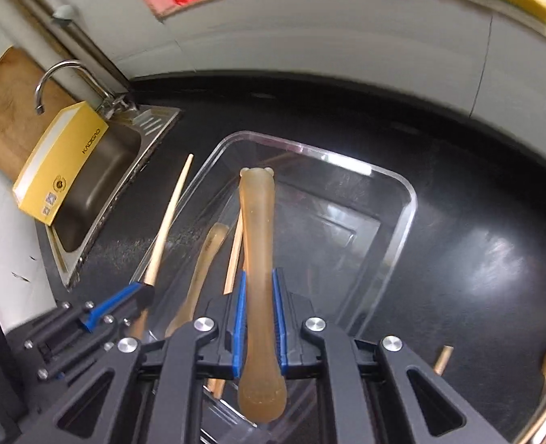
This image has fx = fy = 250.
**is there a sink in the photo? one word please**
yes

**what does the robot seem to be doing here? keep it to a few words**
sorting utensils with a clear bin

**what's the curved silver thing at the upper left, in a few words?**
a metal faucet

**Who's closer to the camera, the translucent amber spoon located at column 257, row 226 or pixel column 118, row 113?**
translucent amber spoon located at column 257, row 226

